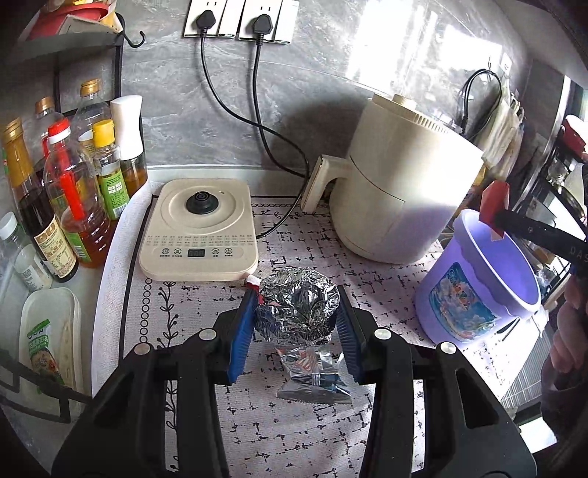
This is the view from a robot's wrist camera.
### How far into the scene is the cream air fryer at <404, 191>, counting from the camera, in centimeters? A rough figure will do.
28 cm from the camera.

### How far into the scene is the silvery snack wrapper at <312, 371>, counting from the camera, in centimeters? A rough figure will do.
19 cm from the camera.

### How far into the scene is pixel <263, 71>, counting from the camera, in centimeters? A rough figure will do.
31 cm from the camera.

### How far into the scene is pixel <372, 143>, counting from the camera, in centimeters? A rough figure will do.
29 cm from the camera.

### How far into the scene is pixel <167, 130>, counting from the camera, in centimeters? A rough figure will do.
33 cm from the camera.

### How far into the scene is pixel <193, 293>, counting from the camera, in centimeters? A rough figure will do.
27 cm from the camera.

